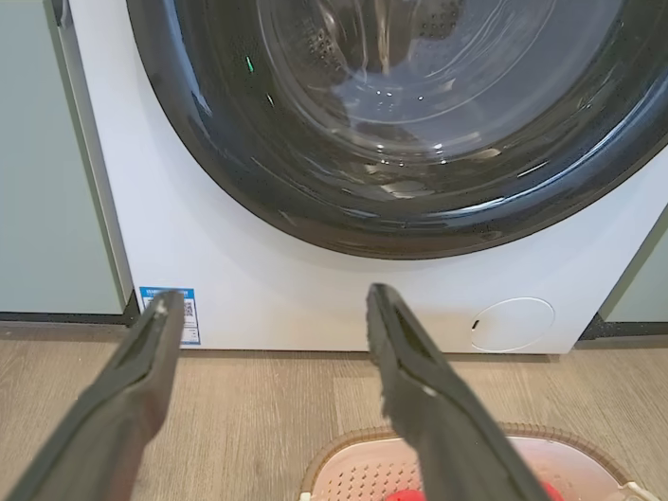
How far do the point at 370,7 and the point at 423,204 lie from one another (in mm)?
185

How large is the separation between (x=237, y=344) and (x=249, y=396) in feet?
0.232

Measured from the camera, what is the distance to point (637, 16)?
382 mm

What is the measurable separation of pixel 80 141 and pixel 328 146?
0.239m

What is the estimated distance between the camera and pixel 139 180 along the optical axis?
44.8cm

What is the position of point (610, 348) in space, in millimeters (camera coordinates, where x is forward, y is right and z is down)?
(760, 427, 152)

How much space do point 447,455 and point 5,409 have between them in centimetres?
68.5

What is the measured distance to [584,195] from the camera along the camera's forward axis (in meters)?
0.458

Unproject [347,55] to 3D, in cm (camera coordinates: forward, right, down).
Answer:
(41.8, 1.2, -17.6)

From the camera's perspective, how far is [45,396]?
58.3cm

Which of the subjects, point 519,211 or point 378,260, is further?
point 378,260

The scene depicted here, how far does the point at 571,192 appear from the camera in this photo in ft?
1.501

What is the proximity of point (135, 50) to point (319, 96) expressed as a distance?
164 mm

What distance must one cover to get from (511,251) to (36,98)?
20.24 inches

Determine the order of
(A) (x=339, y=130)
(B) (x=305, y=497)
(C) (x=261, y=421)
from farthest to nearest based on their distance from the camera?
(C) (x=261, y=421) → (A) (x=339, y=130) → (B) (x=305, y=497)

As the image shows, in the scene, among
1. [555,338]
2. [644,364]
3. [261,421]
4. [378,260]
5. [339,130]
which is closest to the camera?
[339,130]

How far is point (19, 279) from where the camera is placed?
53.6cm

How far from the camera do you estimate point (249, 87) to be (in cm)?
39.8

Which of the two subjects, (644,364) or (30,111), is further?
(644,364)

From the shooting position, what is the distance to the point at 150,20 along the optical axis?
0.328 metres

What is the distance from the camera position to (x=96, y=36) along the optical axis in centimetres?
35.6

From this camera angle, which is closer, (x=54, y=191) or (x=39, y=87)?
(x=39, y=87)

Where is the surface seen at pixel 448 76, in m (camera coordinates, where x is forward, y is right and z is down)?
(0.436, 0.105, -0.161)
